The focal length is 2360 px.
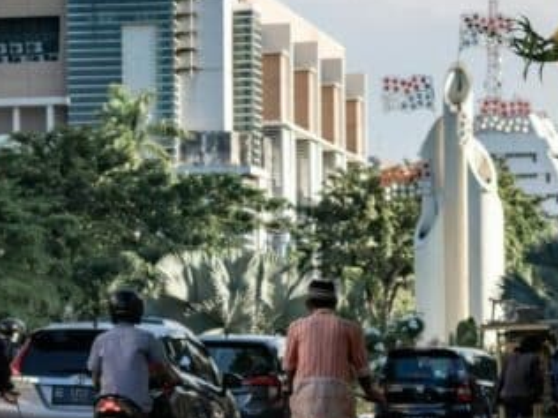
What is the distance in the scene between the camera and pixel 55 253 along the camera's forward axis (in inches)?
2585

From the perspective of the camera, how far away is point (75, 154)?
7107cm

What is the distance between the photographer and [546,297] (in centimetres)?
6839

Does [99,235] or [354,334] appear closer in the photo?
[354,334]

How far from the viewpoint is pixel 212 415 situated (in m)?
20.7

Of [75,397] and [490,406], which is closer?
[75,397]

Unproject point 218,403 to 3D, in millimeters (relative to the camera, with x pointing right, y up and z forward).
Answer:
(-543, -1733, 21022)

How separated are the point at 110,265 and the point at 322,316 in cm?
5270

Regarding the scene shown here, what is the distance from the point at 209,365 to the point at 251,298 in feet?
116

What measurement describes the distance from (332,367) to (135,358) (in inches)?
132

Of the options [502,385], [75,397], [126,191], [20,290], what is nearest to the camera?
[75,397]

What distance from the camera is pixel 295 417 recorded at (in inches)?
537

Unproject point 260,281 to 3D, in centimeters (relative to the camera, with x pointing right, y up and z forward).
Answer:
(-45, -176, 5721)

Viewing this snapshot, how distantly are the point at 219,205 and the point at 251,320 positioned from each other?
816 inches

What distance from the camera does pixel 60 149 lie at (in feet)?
233

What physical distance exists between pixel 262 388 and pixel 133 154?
4846 centimetres

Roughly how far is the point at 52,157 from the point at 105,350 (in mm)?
54000

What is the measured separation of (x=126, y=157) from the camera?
73.4 m

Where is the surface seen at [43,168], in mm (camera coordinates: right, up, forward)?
(-6982, 1204, 69734)

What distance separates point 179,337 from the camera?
2099 cm

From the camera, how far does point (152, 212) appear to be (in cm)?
7286

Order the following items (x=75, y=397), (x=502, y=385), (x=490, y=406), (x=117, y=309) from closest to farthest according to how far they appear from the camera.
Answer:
(x=117, y=309) → (x=75, y=397) → (x=502, y=385) → (x=490, y=406)

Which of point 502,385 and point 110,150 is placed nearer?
point 502,385
